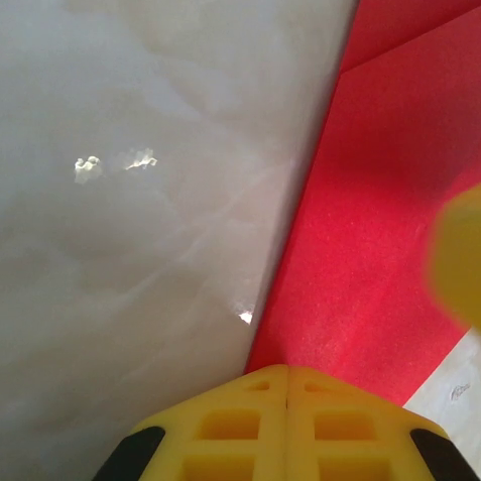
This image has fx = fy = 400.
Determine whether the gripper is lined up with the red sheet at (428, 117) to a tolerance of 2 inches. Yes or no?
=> No.
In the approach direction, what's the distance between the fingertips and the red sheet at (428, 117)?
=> 4.4 centimetres.
